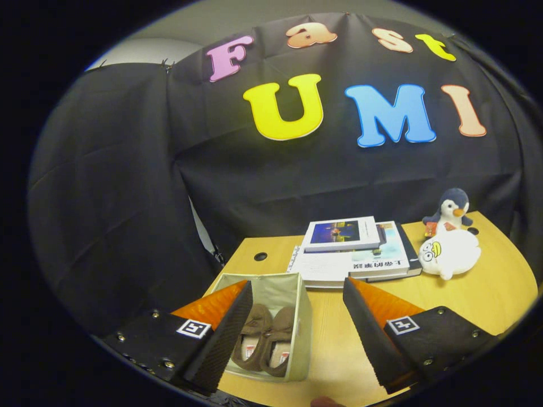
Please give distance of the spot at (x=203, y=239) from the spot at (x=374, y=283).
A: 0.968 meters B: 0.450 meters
A
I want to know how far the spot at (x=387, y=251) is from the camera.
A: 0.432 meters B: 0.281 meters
A
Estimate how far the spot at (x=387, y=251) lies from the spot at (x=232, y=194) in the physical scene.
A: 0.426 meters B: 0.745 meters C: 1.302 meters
B
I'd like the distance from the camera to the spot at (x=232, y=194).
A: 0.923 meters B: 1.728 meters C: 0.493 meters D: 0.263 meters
A
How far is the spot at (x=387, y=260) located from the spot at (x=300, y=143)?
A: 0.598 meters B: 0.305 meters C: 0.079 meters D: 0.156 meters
A
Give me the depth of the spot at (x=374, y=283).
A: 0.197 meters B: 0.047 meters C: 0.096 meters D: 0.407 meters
D
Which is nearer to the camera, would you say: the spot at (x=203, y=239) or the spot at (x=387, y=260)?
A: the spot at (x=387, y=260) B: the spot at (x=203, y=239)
A
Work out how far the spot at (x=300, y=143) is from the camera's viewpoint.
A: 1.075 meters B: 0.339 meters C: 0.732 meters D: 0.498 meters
C
